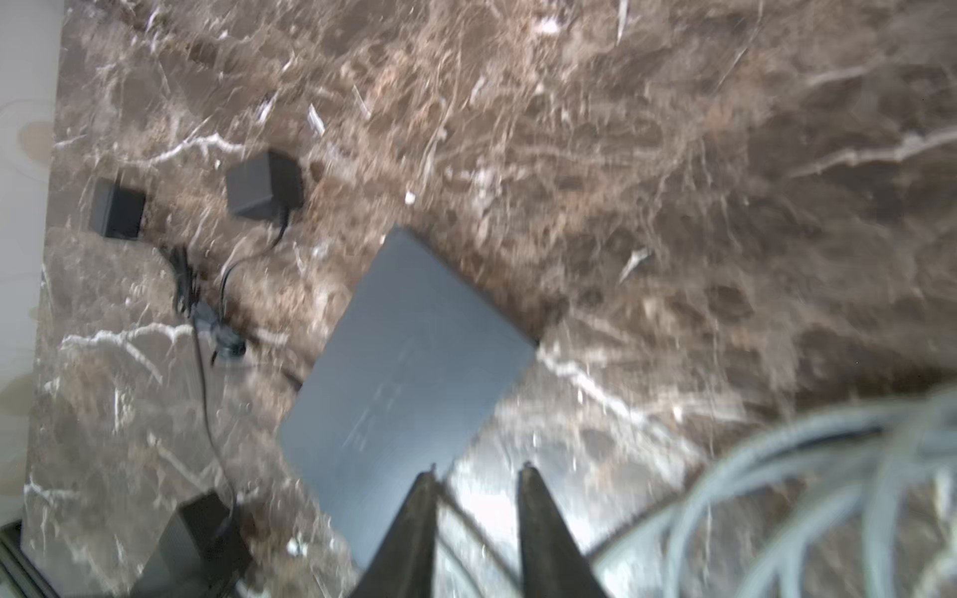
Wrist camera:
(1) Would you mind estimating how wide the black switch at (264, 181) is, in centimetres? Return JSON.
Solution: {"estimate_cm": 5.3}
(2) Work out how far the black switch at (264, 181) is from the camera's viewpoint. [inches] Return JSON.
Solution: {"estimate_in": 9.0}
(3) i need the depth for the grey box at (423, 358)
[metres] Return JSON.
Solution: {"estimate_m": 0.177}
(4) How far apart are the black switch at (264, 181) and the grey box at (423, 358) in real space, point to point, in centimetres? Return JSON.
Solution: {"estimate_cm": 16.5}
